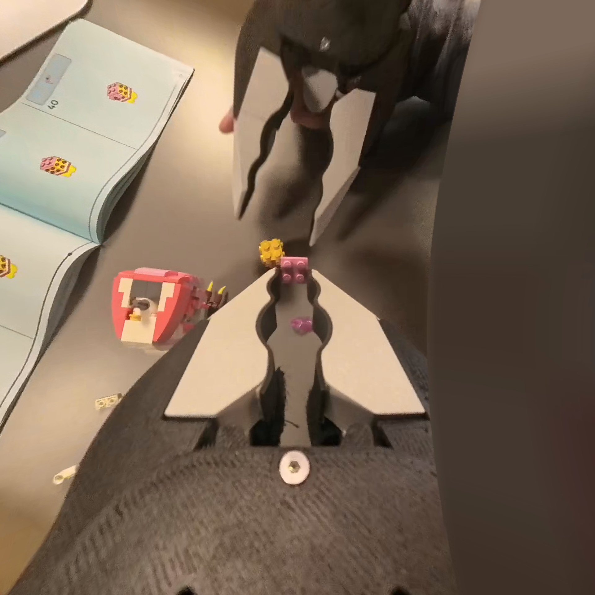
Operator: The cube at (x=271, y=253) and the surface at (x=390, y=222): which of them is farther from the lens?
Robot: The surface at (x=390, y=222)
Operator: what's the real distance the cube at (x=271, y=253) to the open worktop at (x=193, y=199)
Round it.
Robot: 10 centimetres
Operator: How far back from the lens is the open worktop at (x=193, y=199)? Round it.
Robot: 23 centimetres
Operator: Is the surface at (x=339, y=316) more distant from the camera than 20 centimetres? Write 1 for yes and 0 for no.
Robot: 0
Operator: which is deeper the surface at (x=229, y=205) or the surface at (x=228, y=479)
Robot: The surface at (x=229, y=205)
